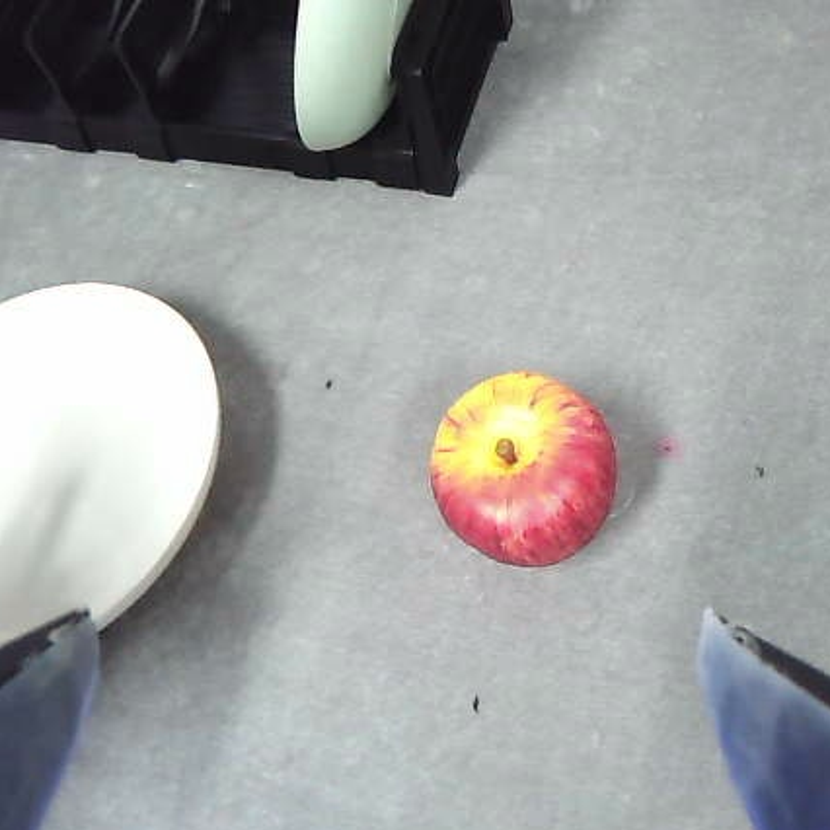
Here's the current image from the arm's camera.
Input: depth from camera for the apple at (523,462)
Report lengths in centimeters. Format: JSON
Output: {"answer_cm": 31.8}
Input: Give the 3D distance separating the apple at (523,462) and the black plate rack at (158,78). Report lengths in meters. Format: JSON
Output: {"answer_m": 0.315}
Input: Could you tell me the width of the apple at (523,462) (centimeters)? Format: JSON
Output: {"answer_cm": 7.0}
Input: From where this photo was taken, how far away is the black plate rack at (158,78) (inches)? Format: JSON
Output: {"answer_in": 18.7}
